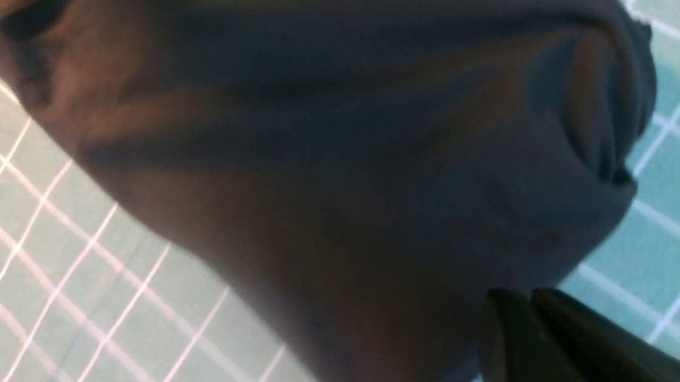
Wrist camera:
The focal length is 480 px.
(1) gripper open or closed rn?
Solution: looks closed, tips together
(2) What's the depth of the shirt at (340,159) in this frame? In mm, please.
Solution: About 276 mm from the camera.
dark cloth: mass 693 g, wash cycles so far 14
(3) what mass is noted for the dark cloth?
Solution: The dark cloth's mass is noted as 693 g.
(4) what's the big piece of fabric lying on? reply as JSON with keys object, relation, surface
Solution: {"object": "dark fabric", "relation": "on", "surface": "light green-grey surface with white grid lines"}
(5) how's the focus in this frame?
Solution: soft, a bit blurry
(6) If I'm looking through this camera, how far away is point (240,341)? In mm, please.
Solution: It's about 296 mm away.
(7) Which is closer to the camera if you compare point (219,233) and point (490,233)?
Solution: Point (490,233).
